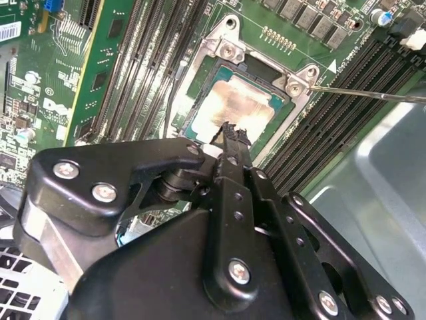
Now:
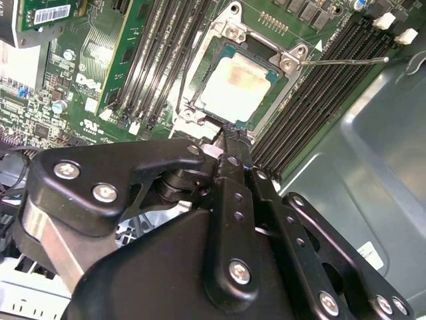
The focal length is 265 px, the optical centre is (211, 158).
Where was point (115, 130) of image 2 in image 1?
hidden
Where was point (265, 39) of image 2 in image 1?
[268, 58]
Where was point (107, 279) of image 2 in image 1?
on the gripper
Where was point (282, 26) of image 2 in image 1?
[289, 43]
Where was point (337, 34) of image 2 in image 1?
[355, 53]
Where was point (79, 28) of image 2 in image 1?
[42, 46]
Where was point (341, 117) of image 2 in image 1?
[356, 145]
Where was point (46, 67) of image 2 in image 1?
[6, 91]
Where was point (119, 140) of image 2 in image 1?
hidden
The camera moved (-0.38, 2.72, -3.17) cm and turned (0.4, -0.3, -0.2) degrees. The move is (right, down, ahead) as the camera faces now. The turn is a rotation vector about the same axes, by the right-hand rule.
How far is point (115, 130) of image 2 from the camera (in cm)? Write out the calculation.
Same point in image 1: hidden, so can't triangulate
Estimated depth ≈ 23.0 cm
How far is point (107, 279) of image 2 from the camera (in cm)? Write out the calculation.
Same point in image 1: it moves with the camera, so can't triangulate
Estimated depth ≈ 5.2 cm
